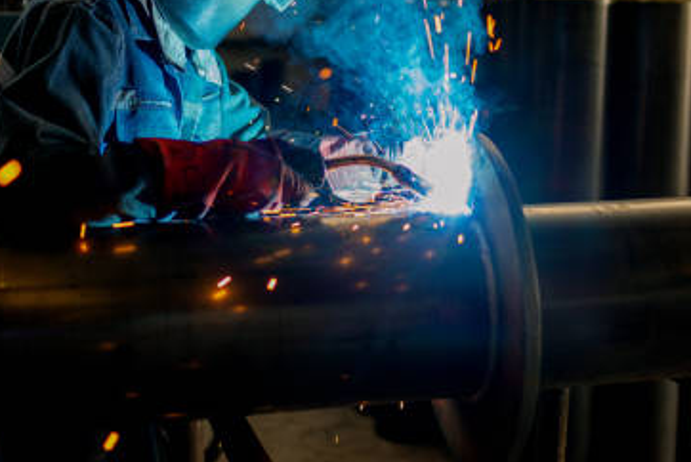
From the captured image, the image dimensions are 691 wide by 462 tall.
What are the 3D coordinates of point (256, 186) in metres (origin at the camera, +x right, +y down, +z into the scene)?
(-0.14, -0.07, 1.44)

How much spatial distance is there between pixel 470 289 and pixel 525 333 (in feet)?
0.50

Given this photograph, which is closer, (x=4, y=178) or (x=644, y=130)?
(x=4, y=178)

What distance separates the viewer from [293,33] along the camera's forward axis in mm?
5675

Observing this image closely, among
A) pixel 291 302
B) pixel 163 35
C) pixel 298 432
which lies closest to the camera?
pixel 291 302

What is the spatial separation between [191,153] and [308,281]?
0.34 meters

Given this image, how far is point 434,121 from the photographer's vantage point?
253 cm

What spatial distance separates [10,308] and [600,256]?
0.80 meters

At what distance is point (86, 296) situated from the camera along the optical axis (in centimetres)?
118

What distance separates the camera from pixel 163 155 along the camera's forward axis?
141 cm

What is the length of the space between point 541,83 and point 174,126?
1455 mm

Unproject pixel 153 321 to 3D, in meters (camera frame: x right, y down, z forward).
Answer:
(-0.25, 0.12, 1.18)

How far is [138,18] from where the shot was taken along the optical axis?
1.83m

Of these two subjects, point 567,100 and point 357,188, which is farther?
point 567,100

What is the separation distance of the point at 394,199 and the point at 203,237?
88 centimetres

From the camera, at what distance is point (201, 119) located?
2.28m

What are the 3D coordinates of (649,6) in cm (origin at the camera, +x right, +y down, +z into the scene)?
(99, -73, 292)

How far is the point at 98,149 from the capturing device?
1.57m

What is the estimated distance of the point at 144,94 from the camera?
185cm

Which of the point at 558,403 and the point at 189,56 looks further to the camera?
the point at 189,56

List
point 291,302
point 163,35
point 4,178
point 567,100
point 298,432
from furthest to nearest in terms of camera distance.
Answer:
1. point 298,432
2. point 567,100
3. point 163,35
4. point 4,178
5. point 291,302

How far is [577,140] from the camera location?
2.98 m

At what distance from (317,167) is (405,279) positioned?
41 centimetres
